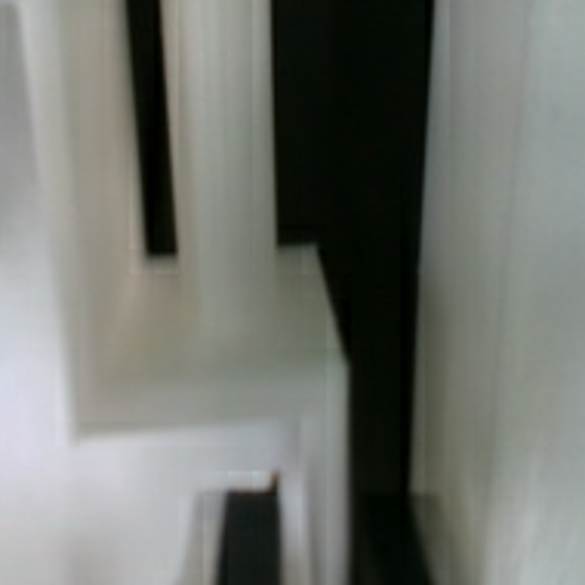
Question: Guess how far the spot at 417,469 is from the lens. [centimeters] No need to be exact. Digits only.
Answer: 9

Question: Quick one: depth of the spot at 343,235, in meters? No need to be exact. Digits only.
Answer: 0.09

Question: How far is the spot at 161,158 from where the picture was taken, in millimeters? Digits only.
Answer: 74

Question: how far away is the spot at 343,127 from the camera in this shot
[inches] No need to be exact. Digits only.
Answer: 3

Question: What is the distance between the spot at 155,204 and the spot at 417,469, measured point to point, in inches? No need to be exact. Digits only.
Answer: 2

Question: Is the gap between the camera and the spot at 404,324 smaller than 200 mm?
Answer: yep

